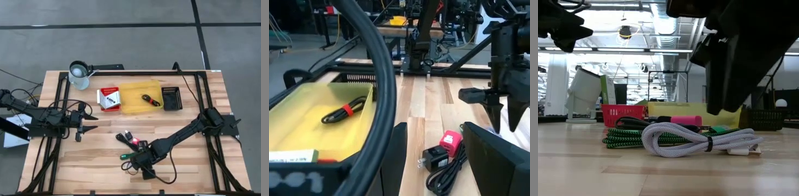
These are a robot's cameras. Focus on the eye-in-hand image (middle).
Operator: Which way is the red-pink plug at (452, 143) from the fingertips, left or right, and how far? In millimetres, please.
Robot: 49 right
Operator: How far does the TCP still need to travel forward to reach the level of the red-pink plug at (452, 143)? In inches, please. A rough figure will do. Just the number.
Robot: 8
